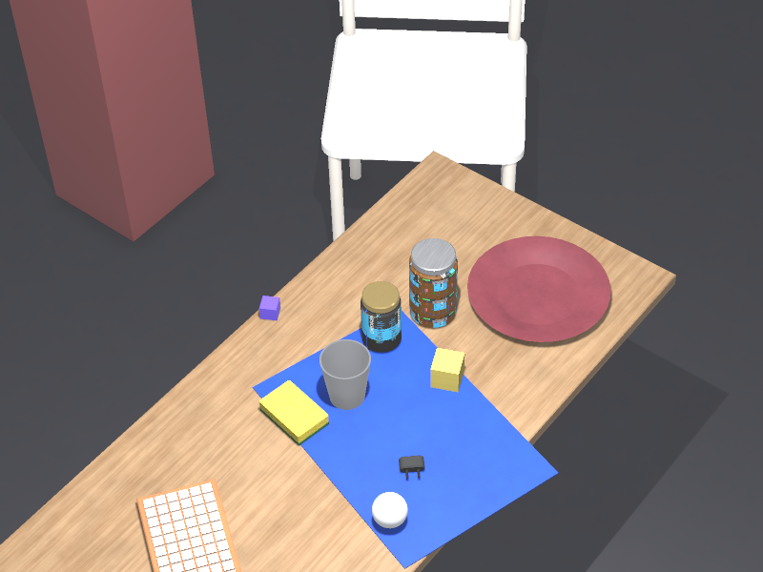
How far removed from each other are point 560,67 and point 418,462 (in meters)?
1.964

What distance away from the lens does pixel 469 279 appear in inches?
111.92

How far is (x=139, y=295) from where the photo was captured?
12.323 feet

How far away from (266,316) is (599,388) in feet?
3.349

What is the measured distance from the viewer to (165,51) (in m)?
3.625

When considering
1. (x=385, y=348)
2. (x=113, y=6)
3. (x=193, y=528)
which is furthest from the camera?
(x=113, y=6)

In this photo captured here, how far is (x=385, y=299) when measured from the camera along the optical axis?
268.1cm

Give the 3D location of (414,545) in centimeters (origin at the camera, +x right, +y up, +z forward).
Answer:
(5.2, -40.8, 249.1)

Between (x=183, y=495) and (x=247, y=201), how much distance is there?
1.516 metres

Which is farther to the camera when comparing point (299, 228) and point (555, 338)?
point (299, 228)

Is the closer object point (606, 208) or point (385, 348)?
point (385, 348)

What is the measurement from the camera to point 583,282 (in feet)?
9.353

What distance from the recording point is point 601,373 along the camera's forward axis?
3.569 metres

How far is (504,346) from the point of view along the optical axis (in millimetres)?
2764

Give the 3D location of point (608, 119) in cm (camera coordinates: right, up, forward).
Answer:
(59.0, 43.4, 413.8)

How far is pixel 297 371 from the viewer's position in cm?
273.3

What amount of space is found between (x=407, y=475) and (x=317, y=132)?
172.4 centimetres
